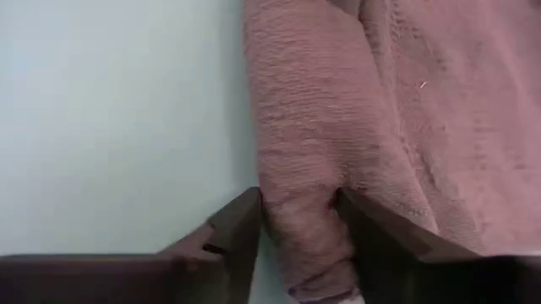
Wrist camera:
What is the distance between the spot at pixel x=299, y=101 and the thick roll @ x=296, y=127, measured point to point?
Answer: The distance is about 0.010 m.
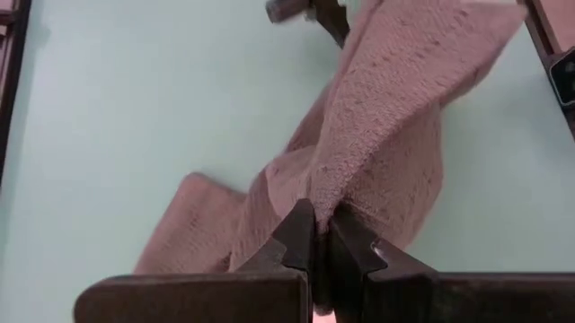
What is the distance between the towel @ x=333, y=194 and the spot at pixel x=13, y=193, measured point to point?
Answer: The distance is about 0.579 m.
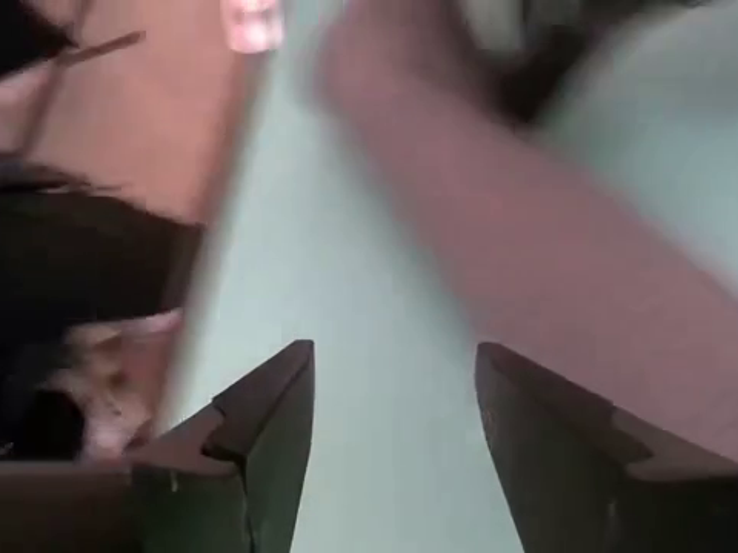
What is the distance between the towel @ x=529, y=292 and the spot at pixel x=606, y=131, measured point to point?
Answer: The distance is about 0.087 m.
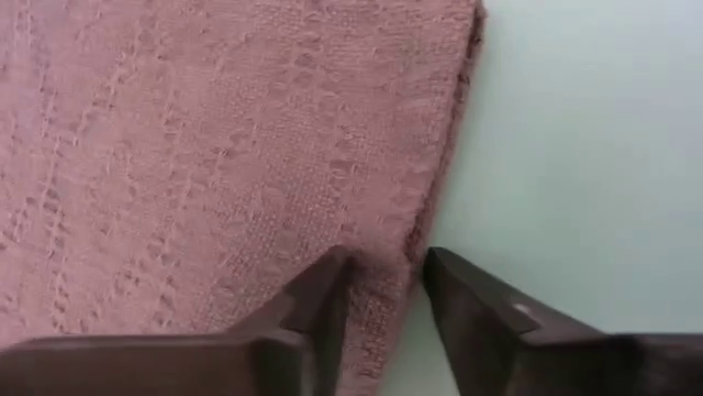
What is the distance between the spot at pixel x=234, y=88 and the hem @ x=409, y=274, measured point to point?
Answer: The distance is about 0.084 m.
